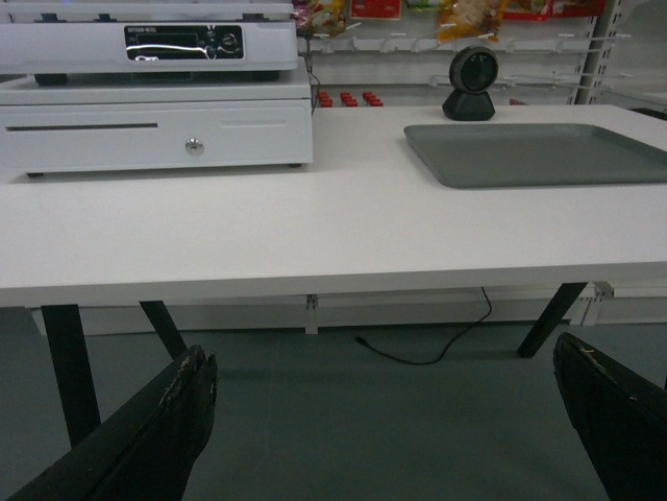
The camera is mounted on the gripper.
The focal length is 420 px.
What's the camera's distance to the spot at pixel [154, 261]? Approximately 38.3 centimeters.
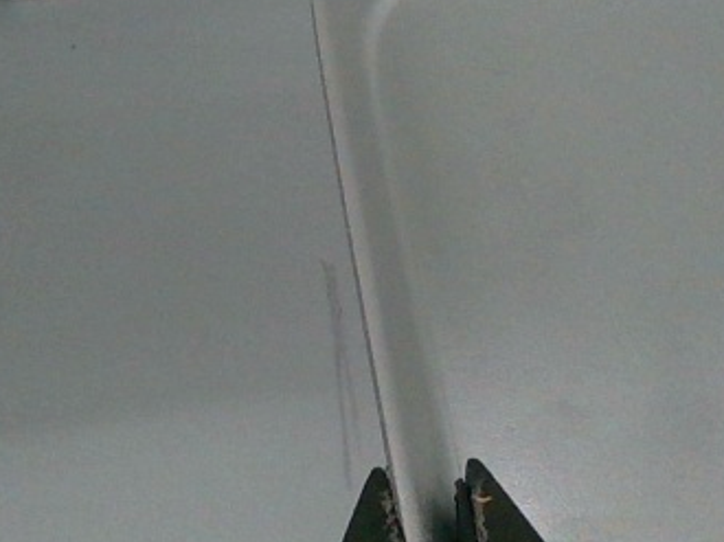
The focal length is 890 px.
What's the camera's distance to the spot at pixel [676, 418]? Approximately 11.1 centimeters.
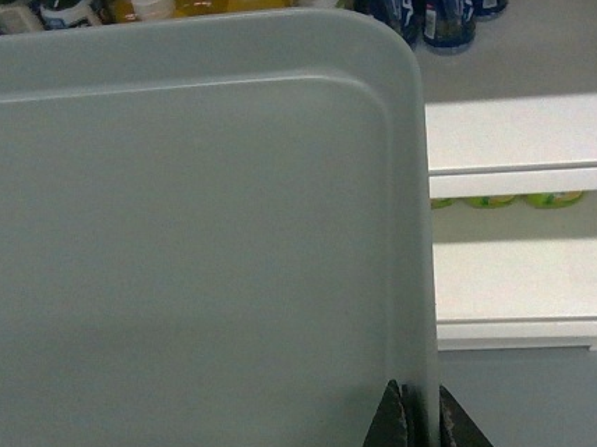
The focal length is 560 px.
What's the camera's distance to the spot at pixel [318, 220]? Approximately 12.9 centimeters.
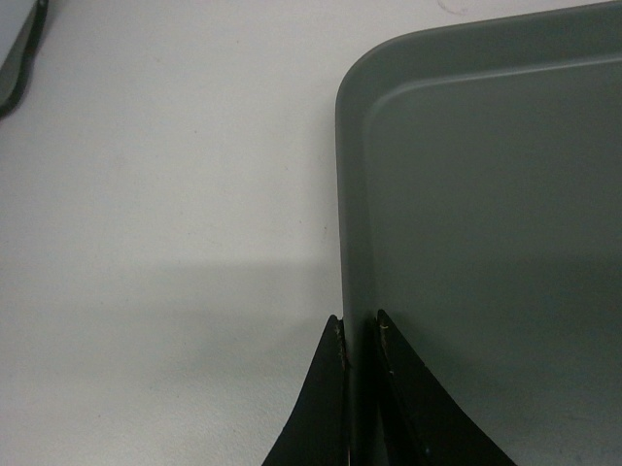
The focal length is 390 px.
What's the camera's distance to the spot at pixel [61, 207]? Approximately 15.7 centimeters.
